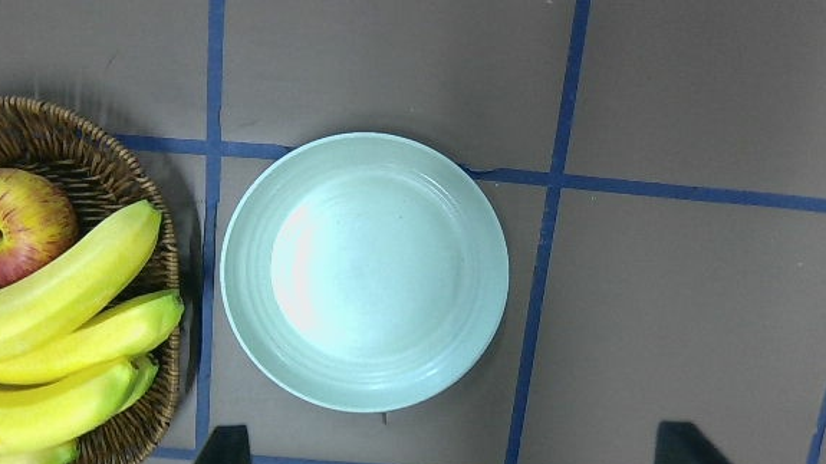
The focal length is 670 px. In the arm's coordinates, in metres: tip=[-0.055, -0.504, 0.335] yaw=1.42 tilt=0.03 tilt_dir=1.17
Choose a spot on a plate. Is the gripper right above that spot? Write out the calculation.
Plate: pixel (365, 279)
Where the gripper would land: (415, 232)
Gap right in the picture ≈ -0.036 m
Gap up in the picture ≈ -0.034 m
Picture right, in the arm's axes = (cos(yaw), sin(yaw)) = (cos(1.42), sin(1.42)) = (0.150, 0.989)
Picture up, in the arm's axes = (-sin(yaw), cos(yaw)) = (-0.989, 0.150)
Move = gap right · picture right + gap up · picture up = -0.036 · (0.150, 0.989) + (-0.034) · (-0.989, 0.150) = (0.028, -0.041) m
Goal = tip + move = (-0.055, -0.504) + (0.028, -0.041) = (-0.027, -0.545) m
Distance to move = √(0.028² + (-0.041)²) = 0.050 m
Lined up (within 0.02 m)? 0.050 ≥ 0.02, so no
